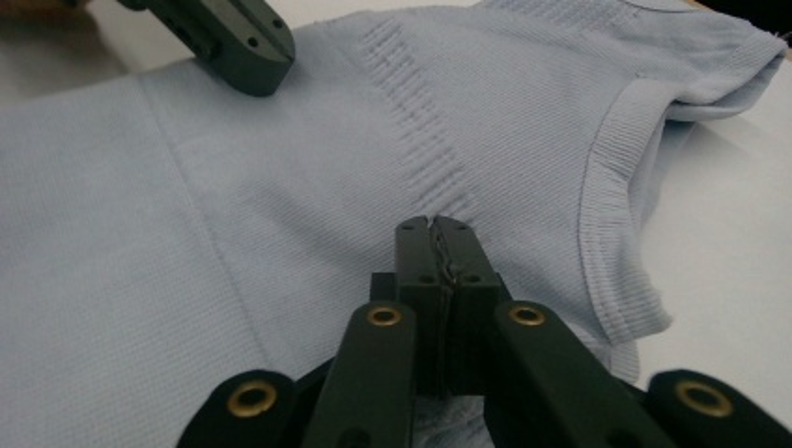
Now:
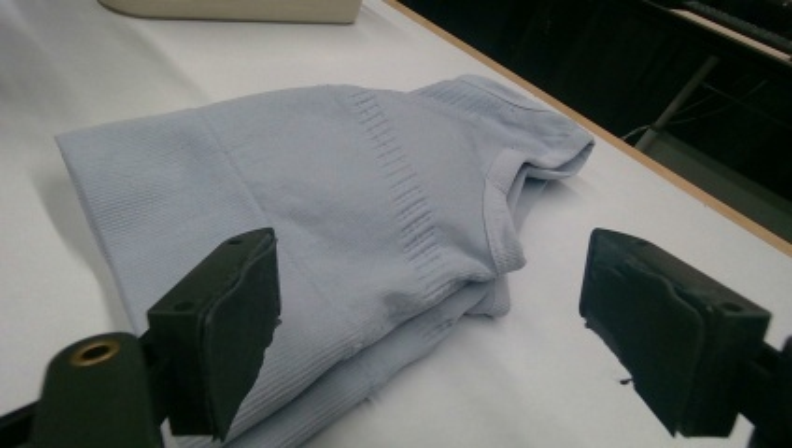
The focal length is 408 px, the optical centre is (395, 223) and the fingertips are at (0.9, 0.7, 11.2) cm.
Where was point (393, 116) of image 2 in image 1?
[428, 60]
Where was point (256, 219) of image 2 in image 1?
[202, 253]
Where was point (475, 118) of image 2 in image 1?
[574, 34]
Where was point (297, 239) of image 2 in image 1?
[264, 288]
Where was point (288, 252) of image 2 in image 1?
[246, 311]
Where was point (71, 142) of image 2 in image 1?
out of view
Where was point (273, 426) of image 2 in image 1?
out of view
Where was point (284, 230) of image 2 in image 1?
[244, 272]
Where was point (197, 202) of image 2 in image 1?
[117, 224]
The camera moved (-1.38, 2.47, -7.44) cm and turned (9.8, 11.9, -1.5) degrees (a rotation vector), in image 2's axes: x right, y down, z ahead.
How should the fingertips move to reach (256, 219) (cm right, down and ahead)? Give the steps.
Match in image 1: (202, 253)
Lens distortion: small
With the camera's turn undone = (202, 253) rotated by (-9.8, -11.9, 1.5) degrees = (75, 327)
Shift in x = 75 - 256 = -181 px
Pixels from centre = 75 - 395 = -320 px
Depth = (focal length * move right - pixels from centre * move ahead) / shift = (408 * (-1.38) - (-320) * (-7.44)) / (-181) = (-563.04 - 2380.8) / (-181) = -2943.84 / (-181) = 16.3 cm
Right of the camera = (x - centre x) * depth / focal length = (256 - 395) * 16.3 / 408 = -5.6 cm
Down from the camera = (y - centre y) * depth / focal length = (219 - 223) * 16.3 / 408 = -0.2 cm
Offset = (right, down, depth) - fingertips = (-5.6, -0.2, 16.3) - (0.9, 0.7, 11.2) = (-6.5, -0.9, 5.1) cm
Would closing now pinch that exact spot? no
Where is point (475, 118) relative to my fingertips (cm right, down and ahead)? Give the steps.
Match in image 1: (574, 34)
Lens distortion: small
With the camera's turn undone = (574, 34) rotated by (-9.8, -11.9, 1.5) degrees = (476, 125)
Shift in y = 125 - 118 = 7 px, too small to triangulate
Depth: about 28.9 cm
Right of the camera = (x - centre x) * depth / focal length = (475 - 395) * 28.9 / 408 = 5.7 cm
Down from the camera = (y - centre y) * depth / focal length = (118 - 223) * 28.9 / 408 = -7.4 cm
Offset = (right, down, depth) - fingertips = (5.7, -7.4, 28.9) - (0.9, 0.7, 11.2) = (4.8, -8.1, 17.7) cm
Would closing now pinch that exact spot? no
